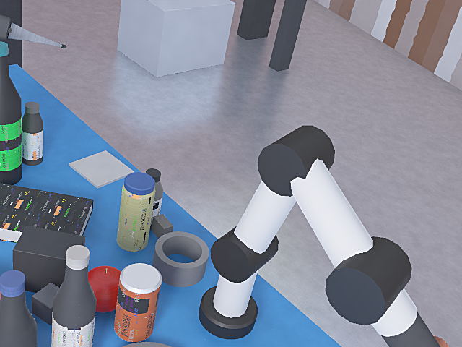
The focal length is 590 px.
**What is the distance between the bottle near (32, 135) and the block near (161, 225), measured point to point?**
358 mm

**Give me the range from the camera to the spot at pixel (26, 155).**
1296 mm

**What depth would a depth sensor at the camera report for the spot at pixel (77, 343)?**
848 mm

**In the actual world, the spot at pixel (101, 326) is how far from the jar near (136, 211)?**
214 mm

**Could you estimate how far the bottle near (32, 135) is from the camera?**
1269 mm

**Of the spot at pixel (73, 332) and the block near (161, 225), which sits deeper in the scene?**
the block near (161, 225)

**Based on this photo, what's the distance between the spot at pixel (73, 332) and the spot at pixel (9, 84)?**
537 mm

